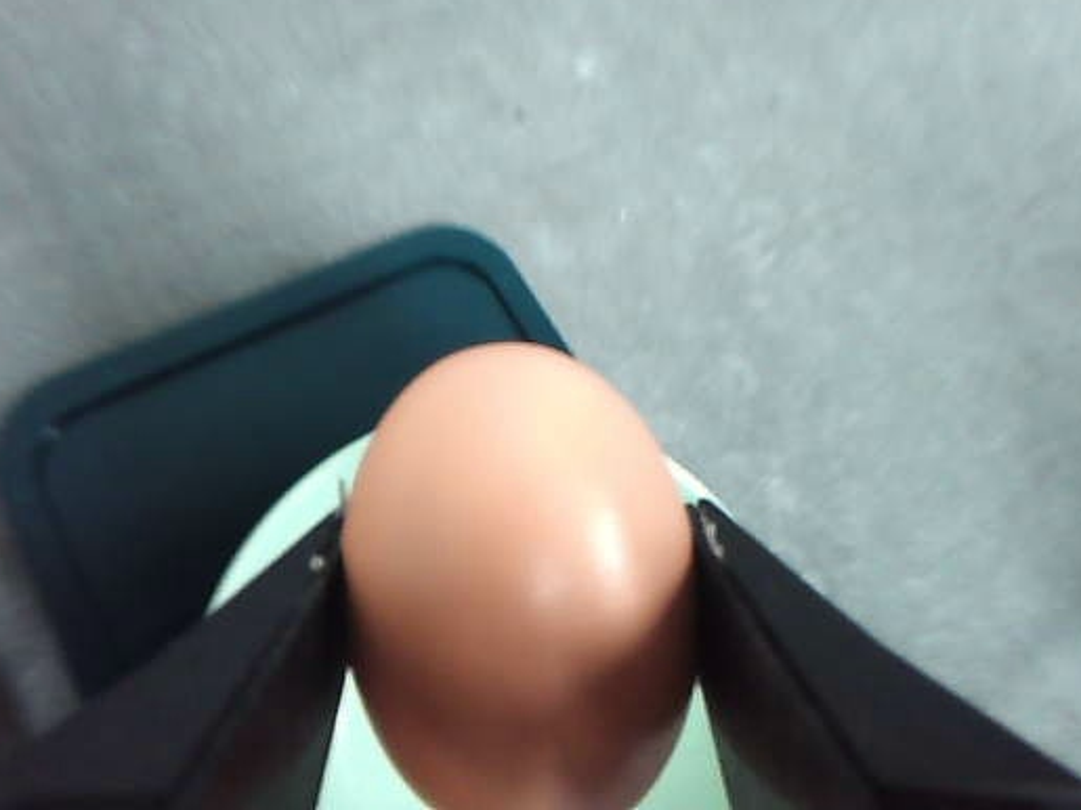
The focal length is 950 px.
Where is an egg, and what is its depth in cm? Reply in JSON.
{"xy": [515, 538], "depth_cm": 9.7}
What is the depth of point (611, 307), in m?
0.333
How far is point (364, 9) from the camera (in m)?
0.374
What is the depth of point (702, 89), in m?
0.390
